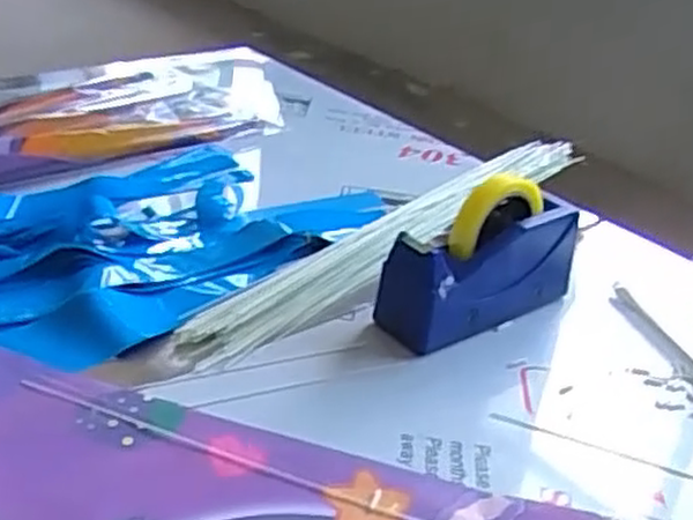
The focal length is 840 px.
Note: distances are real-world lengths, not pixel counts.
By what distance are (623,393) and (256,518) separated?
1.138 feet

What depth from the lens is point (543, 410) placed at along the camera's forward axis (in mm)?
713

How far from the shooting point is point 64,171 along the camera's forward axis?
1.00 metres

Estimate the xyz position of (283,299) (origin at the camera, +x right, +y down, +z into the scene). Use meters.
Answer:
(-0.059, 0.037, 0.793)

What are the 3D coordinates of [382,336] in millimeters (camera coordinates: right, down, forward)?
(33, 70, 779)

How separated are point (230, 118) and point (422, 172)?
28.4 cm

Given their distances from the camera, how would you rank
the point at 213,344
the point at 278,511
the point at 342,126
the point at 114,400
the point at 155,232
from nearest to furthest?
the point at 278,511 < the point at 114,400 < the point at 213,344 < the point at 155,232 < the point at 342,126

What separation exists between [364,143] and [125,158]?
1.138 ft

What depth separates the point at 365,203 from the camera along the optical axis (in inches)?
40.41

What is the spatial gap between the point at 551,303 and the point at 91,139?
597 mm

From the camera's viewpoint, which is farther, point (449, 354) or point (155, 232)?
point (155, 232)

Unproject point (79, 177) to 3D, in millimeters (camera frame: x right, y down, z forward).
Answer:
(-319, -99, 994)

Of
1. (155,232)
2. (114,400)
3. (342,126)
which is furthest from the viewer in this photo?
(342,126)

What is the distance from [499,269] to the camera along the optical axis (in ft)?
2.53

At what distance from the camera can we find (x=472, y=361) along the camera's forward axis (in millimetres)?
754

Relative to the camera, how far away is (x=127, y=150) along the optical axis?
41.76 inches

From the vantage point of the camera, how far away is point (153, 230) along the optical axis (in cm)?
93.1

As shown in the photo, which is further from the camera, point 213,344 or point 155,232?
point 155,232

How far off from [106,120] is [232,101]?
199 millimetres

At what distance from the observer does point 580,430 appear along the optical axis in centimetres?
69.1

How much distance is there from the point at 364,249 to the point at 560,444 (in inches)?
12.53

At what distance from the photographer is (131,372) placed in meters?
0.70

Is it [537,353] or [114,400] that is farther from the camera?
[537,353]
